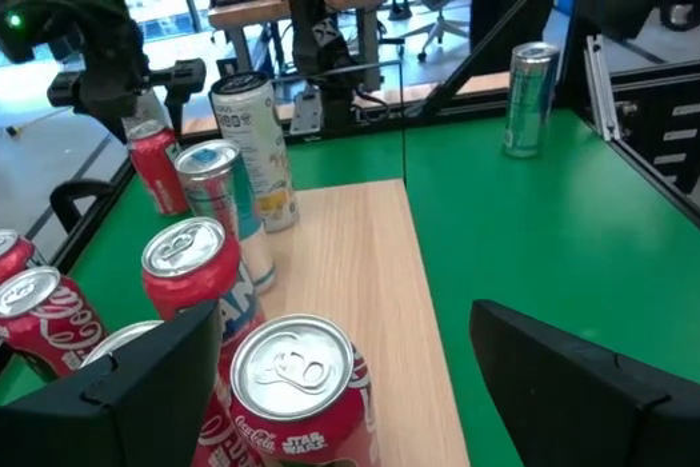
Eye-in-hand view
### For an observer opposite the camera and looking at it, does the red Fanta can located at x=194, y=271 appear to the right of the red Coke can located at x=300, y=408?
yes

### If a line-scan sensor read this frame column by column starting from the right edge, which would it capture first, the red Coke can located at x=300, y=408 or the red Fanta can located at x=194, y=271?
the red Coke can

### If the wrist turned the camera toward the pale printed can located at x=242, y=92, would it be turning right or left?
left

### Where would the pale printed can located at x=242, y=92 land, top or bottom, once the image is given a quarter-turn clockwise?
top

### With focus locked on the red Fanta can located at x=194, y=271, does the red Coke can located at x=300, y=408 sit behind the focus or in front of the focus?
in front of the focus

